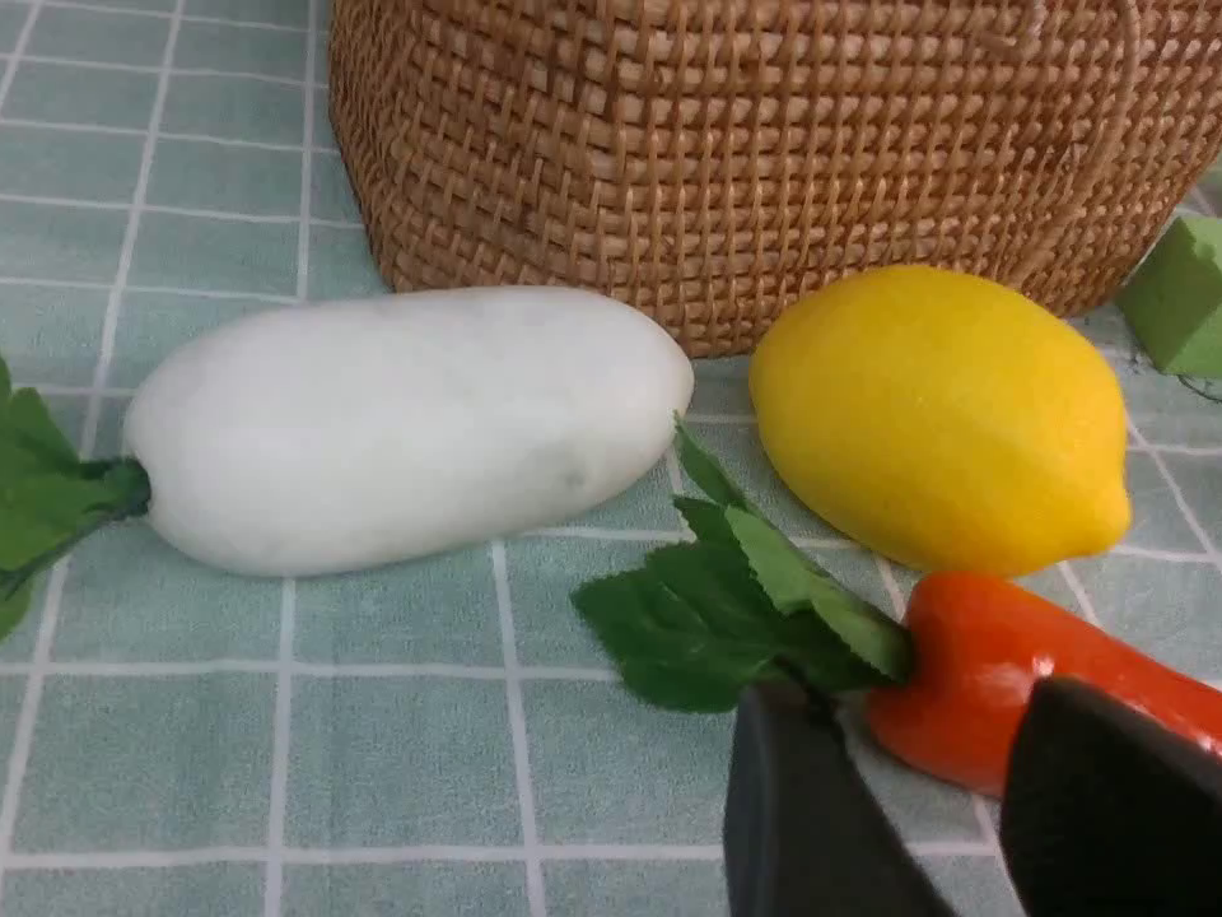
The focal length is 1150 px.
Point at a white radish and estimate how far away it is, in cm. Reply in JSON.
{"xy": [364, 434], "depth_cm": 22.4}
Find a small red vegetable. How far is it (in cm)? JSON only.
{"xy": [998, 638], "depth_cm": 22.0}
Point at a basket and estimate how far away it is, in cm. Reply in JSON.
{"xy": [675, 154], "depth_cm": 27.1}
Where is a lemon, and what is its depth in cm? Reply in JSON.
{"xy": [936, 396], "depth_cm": 24.6}
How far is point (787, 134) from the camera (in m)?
0.276
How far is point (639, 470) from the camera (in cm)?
26.1
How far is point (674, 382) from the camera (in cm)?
26.1
